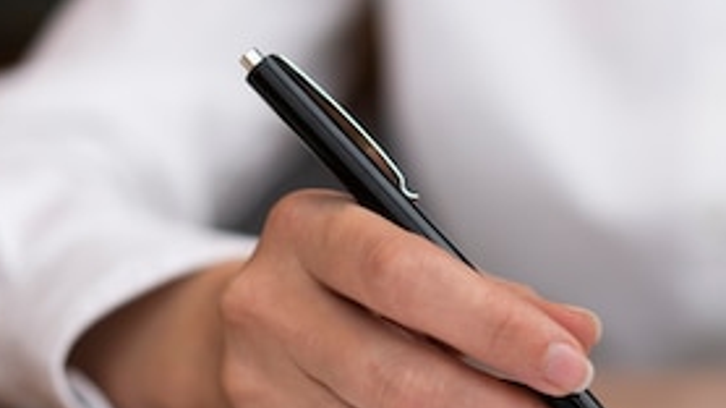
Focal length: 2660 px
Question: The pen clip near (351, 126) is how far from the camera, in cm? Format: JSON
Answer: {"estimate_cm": 54.2}

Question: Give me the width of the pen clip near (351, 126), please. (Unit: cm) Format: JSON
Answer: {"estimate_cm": 0.3}

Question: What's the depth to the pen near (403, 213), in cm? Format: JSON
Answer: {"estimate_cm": 54.2}

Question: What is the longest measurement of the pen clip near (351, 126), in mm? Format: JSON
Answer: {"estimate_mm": 41}

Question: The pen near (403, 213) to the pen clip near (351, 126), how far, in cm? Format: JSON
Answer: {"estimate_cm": 2.1}

